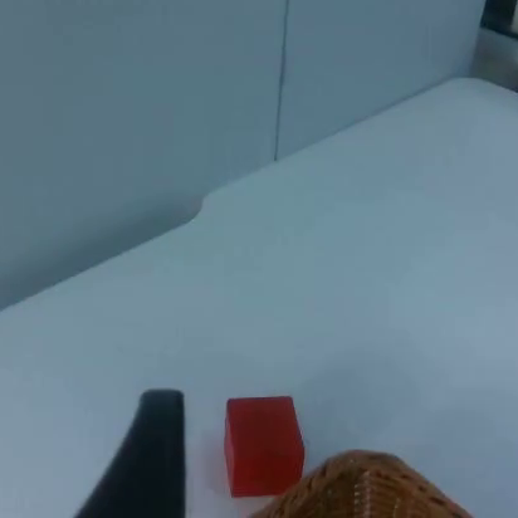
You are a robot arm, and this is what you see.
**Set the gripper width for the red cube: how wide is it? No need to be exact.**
53 mm.

